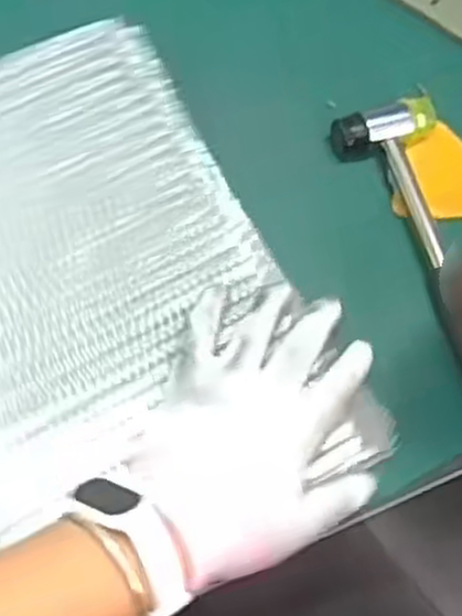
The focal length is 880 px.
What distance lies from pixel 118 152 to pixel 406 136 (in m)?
0.178

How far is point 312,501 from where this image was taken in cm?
45.9

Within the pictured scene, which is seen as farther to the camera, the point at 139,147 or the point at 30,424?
the point at 139,147

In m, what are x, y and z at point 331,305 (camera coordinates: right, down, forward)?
(0.056, -0.001, 0.506)

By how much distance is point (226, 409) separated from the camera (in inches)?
17.92

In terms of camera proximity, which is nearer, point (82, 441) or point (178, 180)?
point (82, 441)

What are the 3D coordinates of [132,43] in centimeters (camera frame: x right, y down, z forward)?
(-6.4, -17.0, 57.6)

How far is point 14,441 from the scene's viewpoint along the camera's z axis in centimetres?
47.1

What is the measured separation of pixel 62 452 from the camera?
18.45 inches

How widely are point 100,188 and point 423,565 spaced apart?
2.750 ft

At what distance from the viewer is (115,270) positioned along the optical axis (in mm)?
512

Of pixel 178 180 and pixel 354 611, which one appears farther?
pixel 354 611

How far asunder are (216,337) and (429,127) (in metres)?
0.197

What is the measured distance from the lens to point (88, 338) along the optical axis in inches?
19.57

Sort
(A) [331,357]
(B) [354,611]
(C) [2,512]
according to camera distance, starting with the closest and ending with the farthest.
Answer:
(C) [2,512] → (A) [331,357] → (B) [354,611]

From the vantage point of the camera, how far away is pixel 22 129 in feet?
1.746

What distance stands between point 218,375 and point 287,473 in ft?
0.206

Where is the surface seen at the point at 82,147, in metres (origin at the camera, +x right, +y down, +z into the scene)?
(-0.091, -0.098, 0.535)

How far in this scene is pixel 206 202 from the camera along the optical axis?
0.537 m

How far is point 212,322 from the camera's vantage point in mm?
489

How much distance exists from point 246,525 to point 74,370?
13.3cm

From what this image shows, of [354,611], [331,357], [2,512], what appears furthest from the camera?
[354,611]

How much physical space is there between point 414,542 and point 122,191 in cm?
83.7
